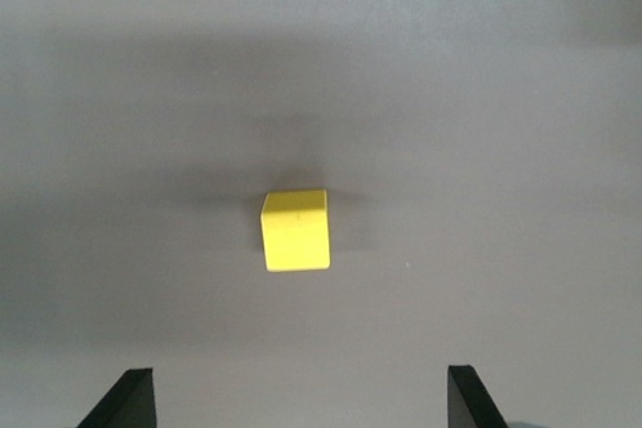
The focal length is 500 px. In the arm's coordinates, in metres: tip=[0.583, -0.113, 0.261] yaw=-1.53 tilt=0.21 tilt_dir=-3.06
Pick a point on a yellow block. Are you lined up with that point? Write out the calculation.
Yellow block: pixel (295, 214)
Where the gripper would land: (314, 164)
Offset right in the image ≈ -0.013 m
Offset up in the image ≈ -0.026 m
Image right, in the arm's axes = (cos(yaw), sin(yaw)) = (cos(-1.53), sin(-1.53)) = (0.041, -0.999)
Image up, in the arm's axes = (-sin(yaw), cos(yaw)) = (0.999, 0.041)
Move = offset right × image right + offset up × image up = -0.013 × (0.041, -0.999) + (-0.026) × (0.999, 0.041) = (-0.027, 0.012) m
Goal = tip + move = (0.583, -0.113) + (-0.027, 0.012) = (0.556, -0.101) m
Distance to move = √((-0.027)² + 0.012²) = 0.030 m
Lined up (within 0.02 m)? 0.030 ≥ 0.02, so no
